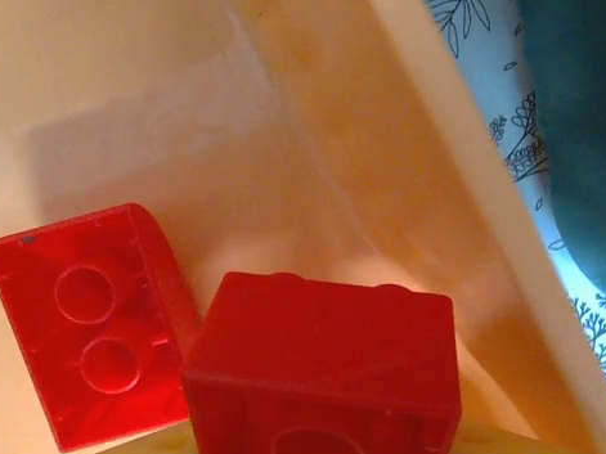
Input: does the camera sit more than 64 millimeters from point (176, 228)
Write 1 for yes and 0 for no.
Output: 1
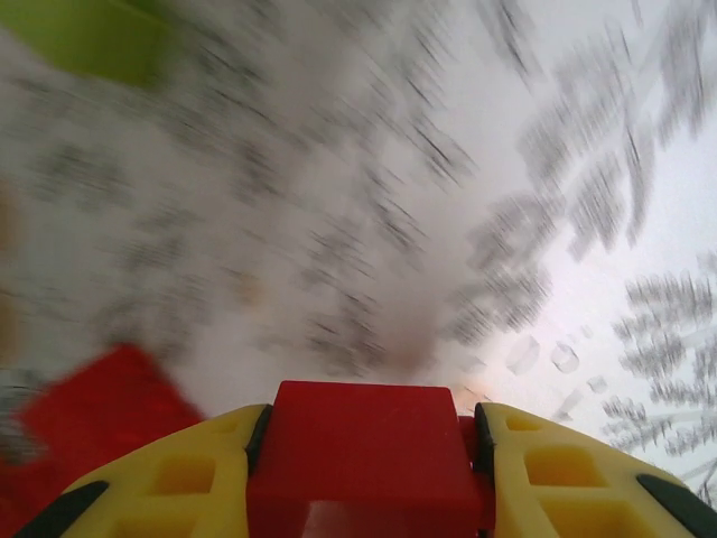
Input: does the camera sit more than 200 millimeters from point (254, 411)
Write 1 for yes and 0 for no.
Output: 0
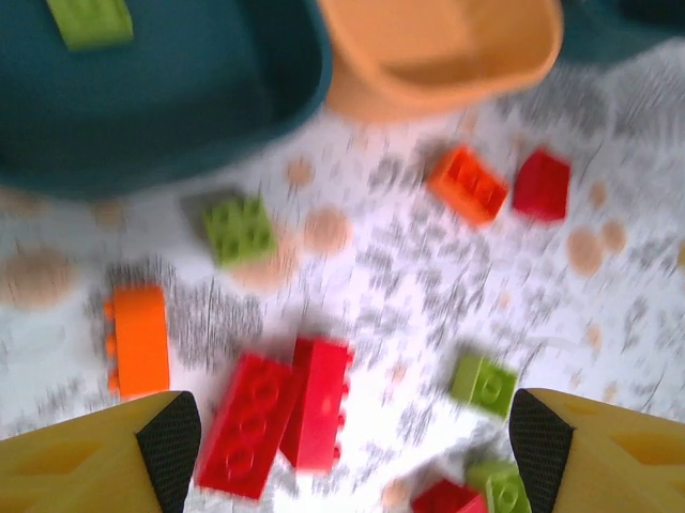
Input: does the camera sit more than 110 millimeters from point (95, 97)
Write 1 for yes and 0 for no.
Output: 1
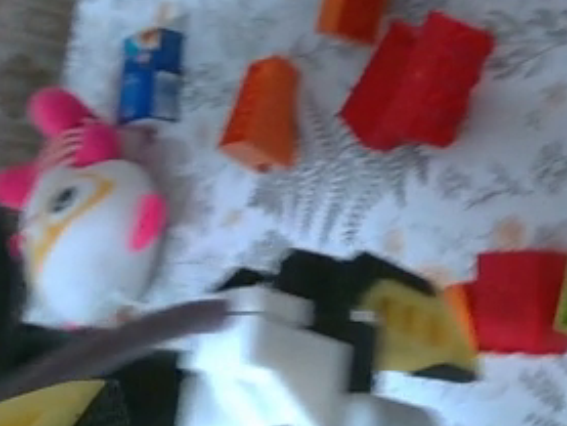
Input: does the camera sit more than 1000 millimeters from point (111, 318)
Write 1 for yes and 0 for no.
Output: 0
